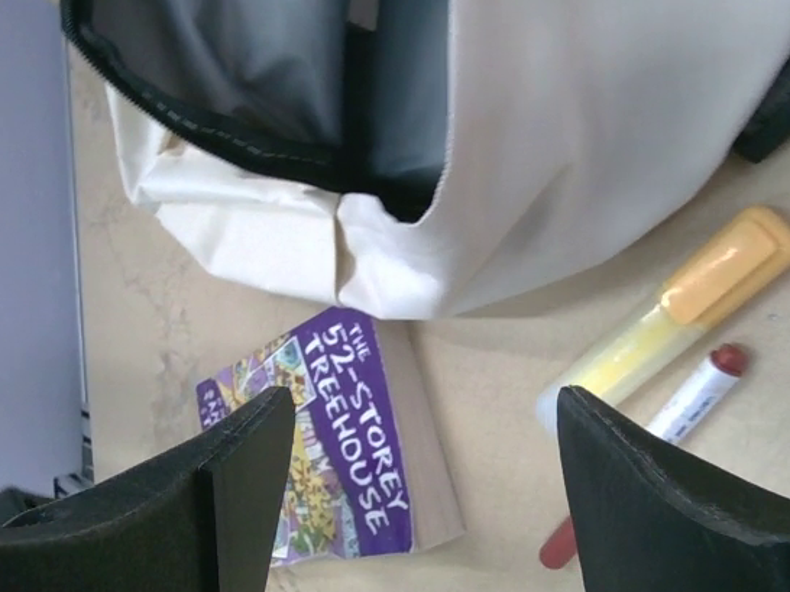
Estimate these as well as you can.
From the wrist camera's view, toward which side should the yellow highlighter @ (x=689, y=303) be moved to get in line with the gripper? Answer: left
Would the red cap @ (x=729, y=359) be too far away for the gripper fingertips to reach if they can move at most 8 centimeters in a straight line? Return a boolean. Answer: true
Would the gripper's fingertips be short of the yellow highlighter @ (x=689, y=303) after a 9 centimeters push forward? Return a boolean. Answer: false
